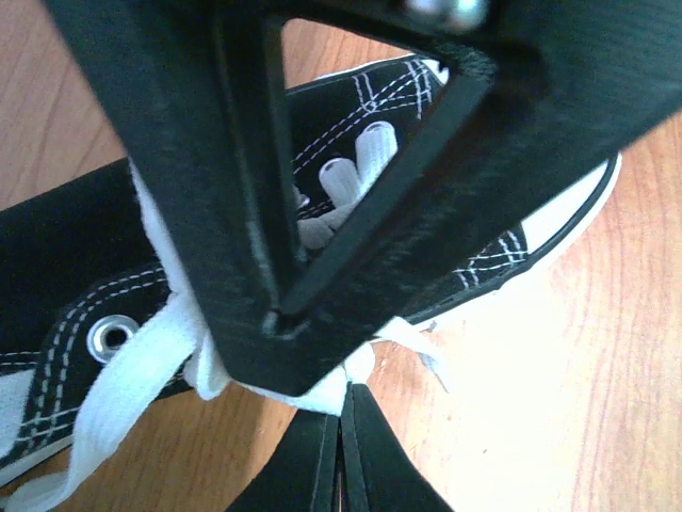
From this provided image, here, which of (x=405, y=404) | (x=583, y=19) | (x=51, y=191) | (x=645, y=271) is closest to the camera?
(x=583, y=19)

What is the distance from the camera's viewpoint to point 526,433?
14.1cm

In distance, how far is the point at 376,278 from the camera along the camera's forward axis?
0.055 metres

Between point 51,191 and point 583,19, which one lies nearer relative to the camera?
point 583,19

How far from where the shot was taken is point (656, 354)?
0.507 ft

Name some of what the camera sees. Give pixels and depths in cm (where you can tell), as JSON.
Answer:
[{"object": "shoe", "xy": [64, 268], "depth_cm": 10.6}, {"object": "white lace", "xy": [325, 394]}]

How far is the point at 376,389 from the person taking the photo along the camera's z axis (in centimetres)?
13.8

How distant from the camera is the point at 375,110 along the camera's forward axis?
0.126m

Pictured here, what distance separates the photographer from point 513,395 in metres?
0.144

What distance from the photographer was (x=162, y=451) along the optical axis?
0.125 m

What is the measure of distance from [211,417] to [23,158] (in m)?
0.109

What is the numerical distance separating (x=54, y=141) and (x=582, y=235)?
0.654 feet

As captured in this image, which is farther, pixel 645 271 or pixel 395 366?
pixel 645 271

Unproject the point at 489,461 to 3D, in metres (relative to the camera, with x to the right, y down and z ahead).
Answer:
(0.051, 0.067, 0.137)

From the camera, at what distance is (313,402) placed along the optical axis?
7.9 centimetres

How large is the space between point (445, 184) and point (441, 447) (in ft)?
0.385

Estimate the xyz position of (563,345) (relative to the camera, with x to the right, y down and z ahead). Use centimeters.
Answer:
(8.2, 3.2, 15.1)

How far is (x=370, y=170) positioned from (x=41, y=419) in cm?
9.7
